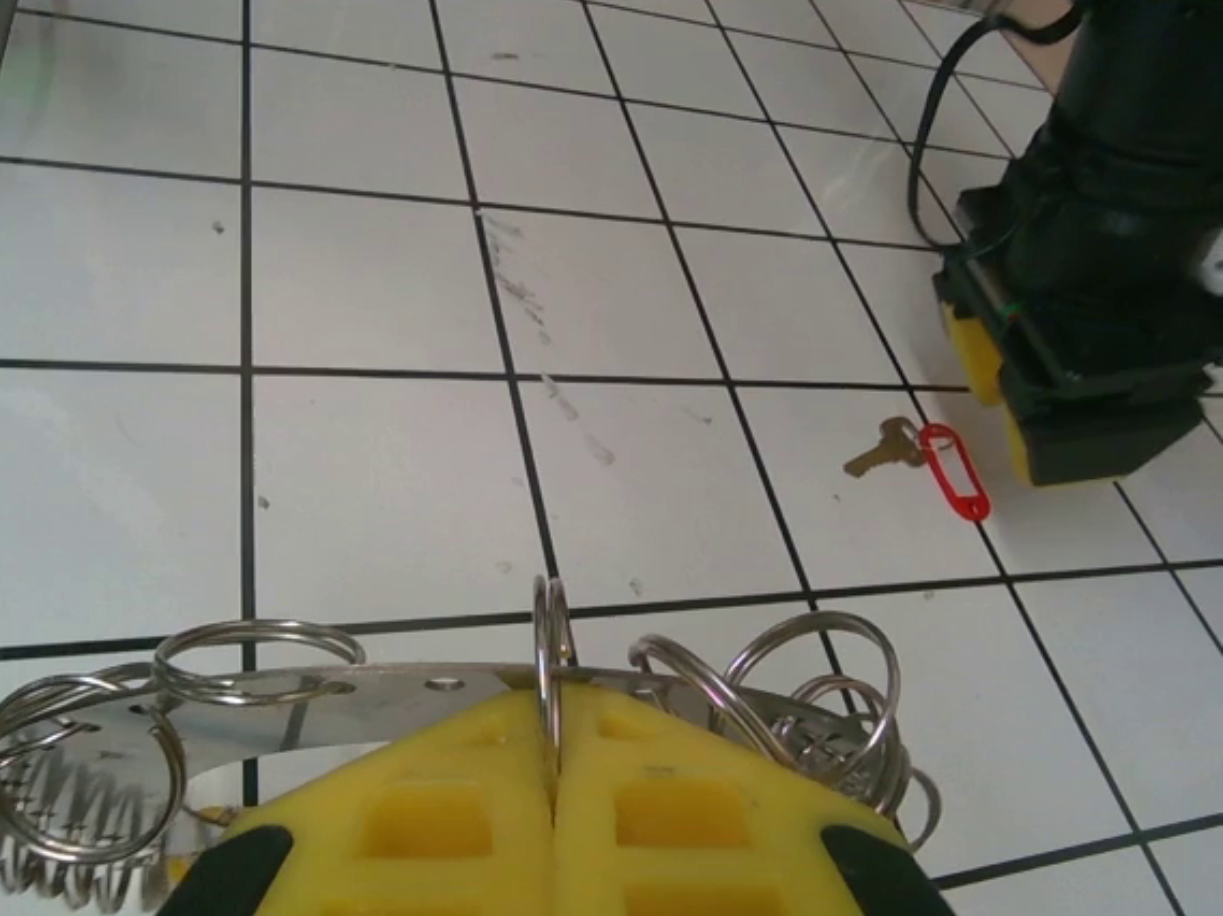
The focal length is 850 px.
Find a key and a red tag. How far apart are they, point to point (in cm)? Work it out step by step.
Key: at (895, 448), depth: about 37.8 cm
Red tag: at (938, 439), depth: about 38.9 cm
Gap across the image: about 2.5 cm
Depth gap = 38.9 - 37.8 = 1.1 cm
Straight-line distance = sqrt(gap across the image^2 + depth gap^2) = sqrt(2.5^2 + 1.1^2) = 2.7 cm
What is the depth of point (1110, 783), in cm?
30.9
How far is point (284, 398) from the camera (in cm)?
30.1
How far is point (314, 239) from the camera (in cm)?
34.9
